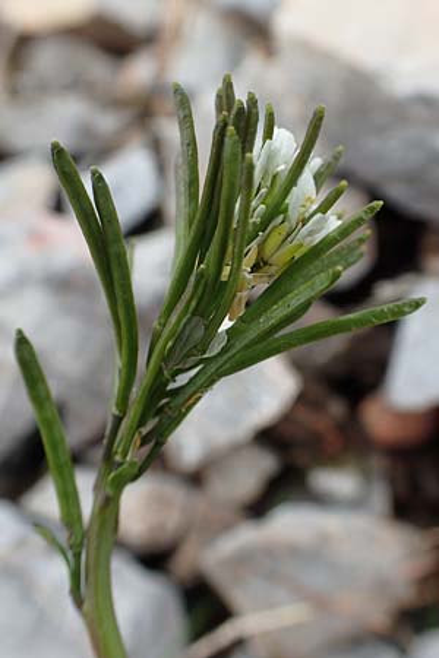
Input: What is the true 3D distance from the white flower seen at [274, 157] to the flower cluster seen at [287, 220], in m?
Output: ~0.004 meters
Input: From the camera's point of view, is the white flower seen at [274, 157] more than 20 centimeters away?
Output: No
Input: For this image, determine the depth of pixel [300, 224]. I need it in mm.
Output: ~103 millimeters
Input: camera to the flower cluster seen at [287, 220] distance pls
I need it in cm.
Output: ~10.3 centimeters
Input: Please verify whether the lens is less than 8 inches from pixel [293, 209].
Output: Yes
